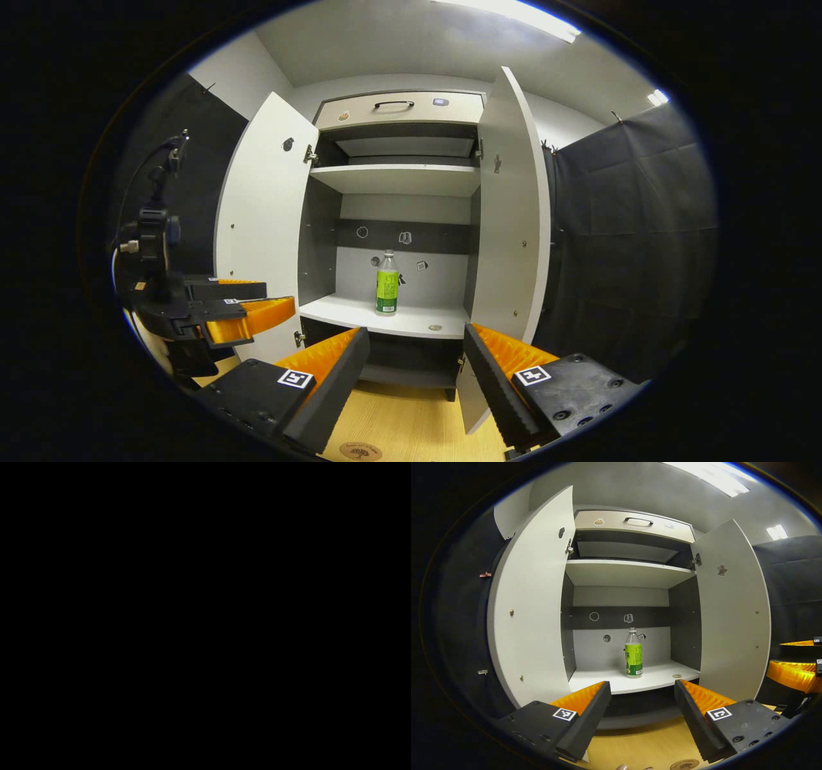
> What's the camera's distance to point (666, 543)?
It's about 48.1 centimeters away.
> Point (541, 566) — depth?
Somewhere near 22.5 centimeters.
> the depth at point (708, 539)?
Depth: 33.1 centimeters.
